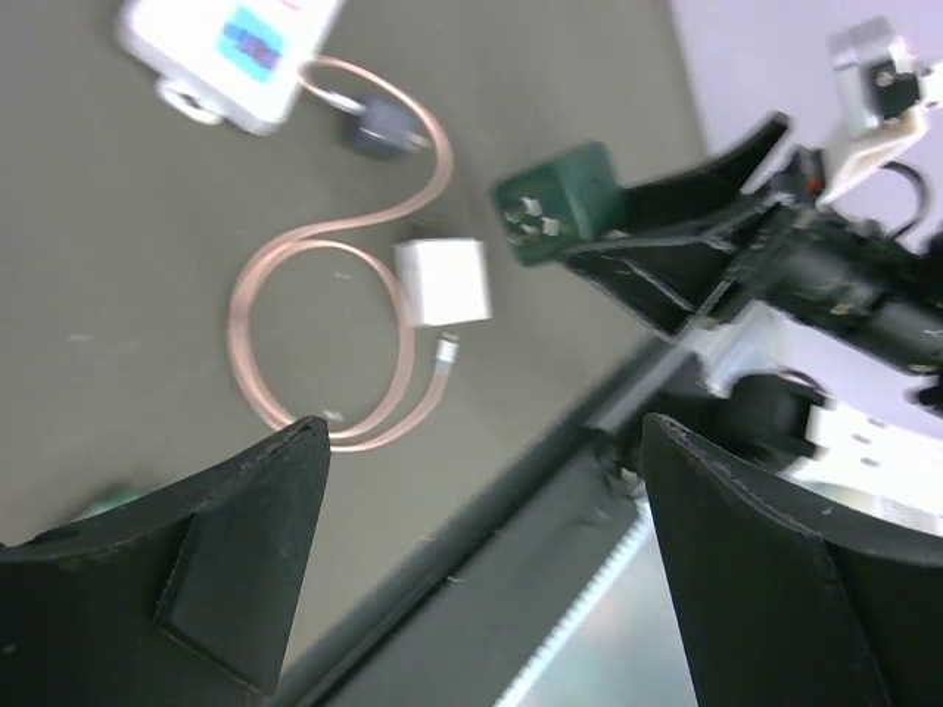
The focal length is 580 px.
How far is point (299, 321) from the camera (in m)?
0.35
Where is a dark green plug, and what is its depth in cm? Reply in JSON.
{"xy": [562, 205], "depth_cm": 32.1}
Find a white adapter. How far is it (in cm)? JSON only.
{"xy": [444, 273], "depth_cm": 38.9}
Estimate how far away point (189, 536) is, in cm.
8.1
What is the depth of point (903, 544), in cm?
6.6
